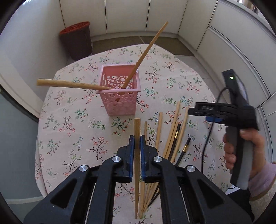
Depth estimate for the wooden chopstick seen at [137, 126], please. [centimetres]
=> Looks like 11.0 centimetres.
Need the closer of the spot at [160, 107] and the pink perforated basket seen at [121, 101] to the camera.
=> The pink perforated basket seen at [121, 101] is the nearer one.
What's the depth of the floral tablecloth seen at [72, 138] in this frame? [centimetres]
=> 22.5 centimetres or so.
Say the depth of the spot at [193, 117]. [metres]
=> The camera is 0.276 metres from the spot at [193, 117].
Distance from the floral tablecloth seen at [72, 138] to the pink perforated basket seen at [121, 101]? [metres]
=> Around 0.157 metres.
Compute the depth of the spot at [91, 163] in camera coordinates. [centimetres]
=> The spot at [91, 163] sits about 20.5 centimetres away.
